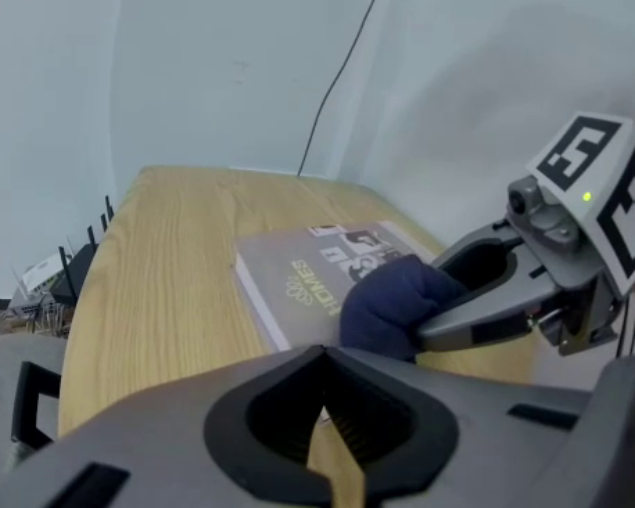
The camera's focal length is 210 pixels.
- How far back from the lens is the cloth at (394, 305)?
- 133 mm
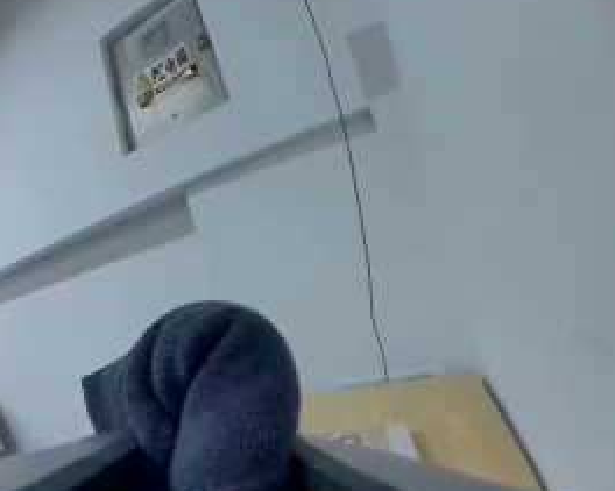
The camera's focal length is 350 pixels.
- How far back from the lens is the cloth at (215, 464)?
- 75 mm
